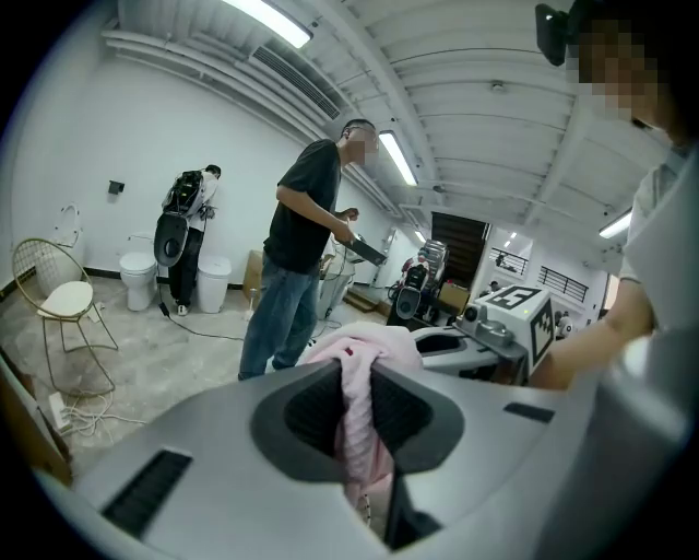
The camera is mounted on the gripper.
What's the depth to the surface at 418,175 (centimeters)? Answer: 270.4cm
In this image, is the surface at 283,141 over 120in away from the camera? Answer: no
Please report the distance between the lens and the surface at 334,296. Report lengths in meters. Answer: 2.382m
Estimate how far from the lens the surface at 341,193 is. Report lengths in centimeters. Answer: 318.4cm
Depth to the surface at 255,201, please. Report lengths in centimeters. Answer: 206.7cm
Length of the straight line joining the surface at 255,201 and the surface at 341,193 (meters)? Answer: 1.760m
